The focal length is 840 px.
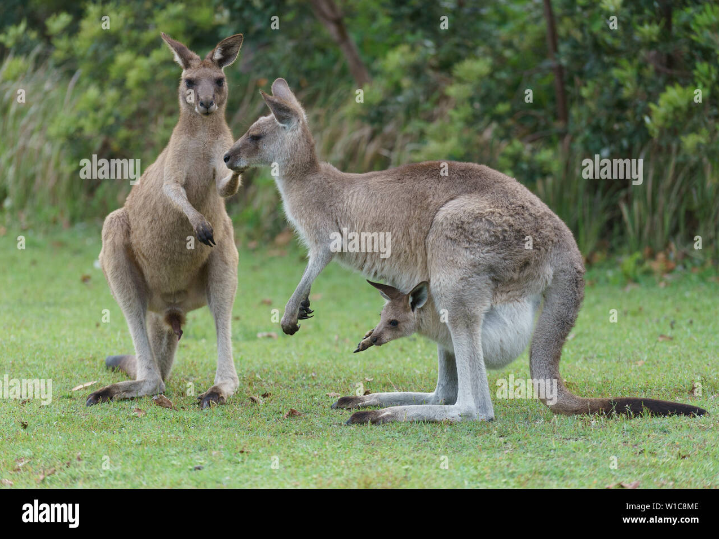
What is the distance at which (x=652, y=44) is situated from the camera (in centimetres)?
772

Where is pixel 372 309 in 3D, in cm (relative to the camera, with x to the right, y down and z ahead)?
(12, 37, 766)

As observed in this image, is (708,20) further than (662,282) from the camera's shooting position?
No

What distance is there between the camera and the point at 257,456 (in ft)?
11.8

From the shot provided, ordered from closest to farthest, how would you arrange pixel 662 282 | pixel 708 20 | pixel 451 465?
pixel 451 465 → pixel 708 20 → pixel 662 282

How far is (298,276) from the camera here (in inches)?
350

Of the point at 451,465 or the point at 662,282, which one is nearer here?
the point at 451,465

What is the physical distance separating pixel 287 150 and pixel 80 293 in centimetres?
418

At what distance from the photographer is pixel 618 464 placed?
3.43m

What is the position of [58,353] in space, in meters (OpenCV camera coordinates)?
(-2.06, 0.58, 5.71)

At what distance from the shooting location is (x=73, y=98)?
1161cm

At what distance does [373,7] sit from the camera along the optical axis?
11.4 metres

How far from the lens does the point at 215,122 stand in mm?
4778

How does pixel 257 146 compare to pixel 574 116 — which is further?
pixel 574 116

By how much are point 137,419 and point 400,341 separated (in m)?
2.93

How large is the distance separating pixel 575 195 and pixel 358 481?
6.36 m

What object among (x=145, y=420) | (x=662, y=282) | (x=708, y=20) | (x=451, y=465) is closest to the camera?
(x=451, y=465)

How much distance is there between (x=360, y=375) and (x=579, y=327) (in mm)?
2198

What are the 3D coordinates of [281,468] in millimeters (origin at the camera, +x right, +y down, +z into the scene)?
(-321, 817, 3430)

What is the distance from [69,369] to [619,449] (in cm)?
342

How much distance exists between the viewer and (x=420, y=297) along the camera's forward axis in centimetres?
434

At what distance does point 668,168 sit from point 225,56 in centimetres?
540

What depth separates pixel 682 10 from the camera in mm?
7891
